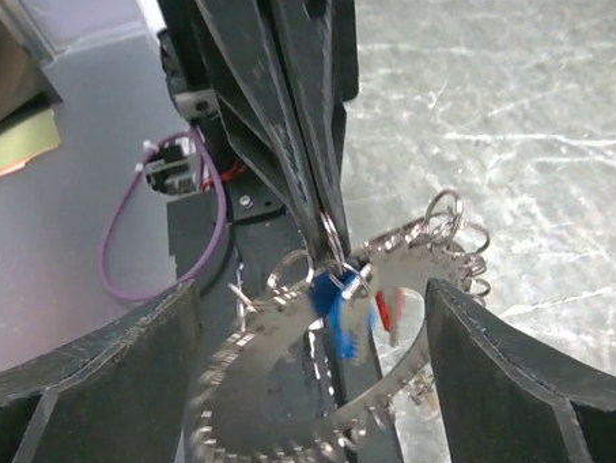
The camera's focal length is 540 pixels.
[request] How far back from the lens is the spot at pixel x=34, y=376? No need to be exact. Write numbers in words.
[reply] eighty-four millimetres
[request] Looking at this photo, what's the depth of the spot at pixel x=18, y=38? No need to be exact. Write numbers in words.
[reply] seven hundred millimetres
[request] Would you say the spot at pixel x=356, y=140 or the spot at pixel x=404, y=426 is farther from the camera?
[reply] the spot at pixel x=356, y=140
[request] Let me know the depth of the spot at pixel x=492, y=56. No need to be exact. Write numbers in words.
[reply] five hundred eighty-one millimetres
